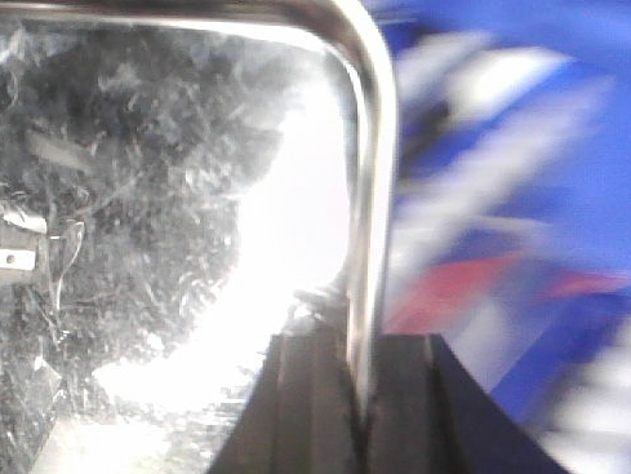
Depth of the spot at pixel column 240, row 265 from the viewer?
157 millimetres
Could you figure out which of the spot at pixel column 507, row 171 and the spot at pixel column 449, row 397 is farther away?
The spot at pixel column 507, row 171
If I'm looking through this camera, how far away is the spot at pixel column 293, row 246?
156 millimetres
Where along the depth axis is the spot at pixel column 150, row 363, counting from the camera?
164 millimetres
Depth reading at the spot at pixel column 36, row 237?
169 millimetres
Give the depth of the spot at pixel column 118, row 455 relative to the camera.
168 millimetres
Work out how far the spot at pixel column 449, row 397 is from the spot at pixel column 118, row 455.
105 millimetres
